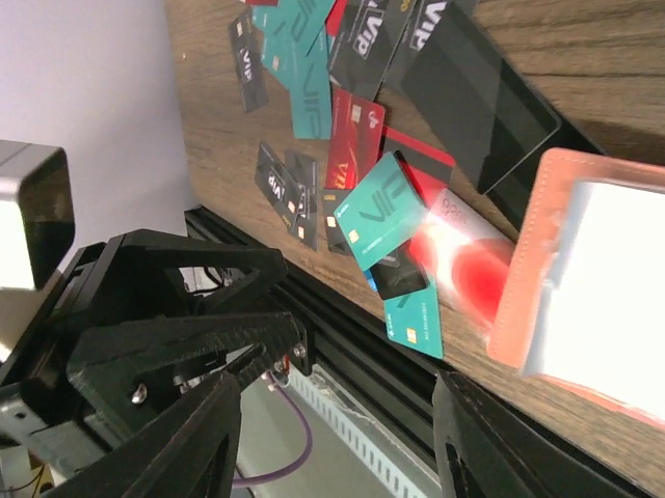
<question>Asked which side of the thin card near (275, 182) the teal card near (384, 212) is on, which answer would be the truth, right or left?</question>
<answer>Right.</answer>
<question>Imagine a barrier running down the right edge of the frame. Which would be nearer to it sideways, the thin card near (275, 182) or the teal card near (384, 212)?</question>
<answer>The teal card.</answer>
